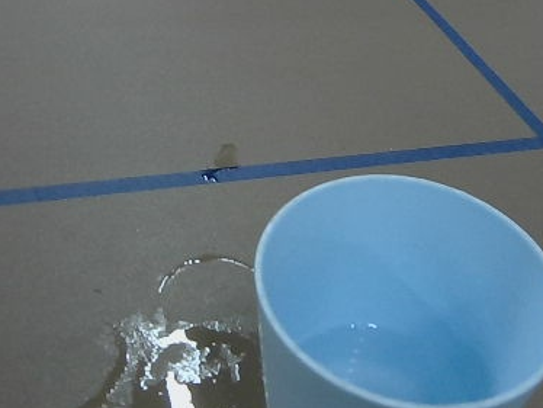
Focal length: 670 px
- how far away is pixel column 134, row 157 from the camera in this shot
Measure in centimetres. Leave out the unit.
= 32.7
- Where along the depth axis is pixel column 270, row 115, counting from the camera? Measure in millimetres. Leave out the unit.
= 363
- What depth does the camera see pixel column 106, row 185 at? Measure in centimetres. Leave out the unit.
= 31.2
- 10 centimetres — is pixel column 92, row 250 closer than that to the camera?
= no
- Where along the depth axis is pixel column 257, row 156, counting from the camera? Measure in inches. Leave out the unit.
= 13.2
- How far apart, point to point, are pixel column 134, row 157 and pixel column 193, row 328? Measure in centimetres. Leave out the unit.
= 10.7
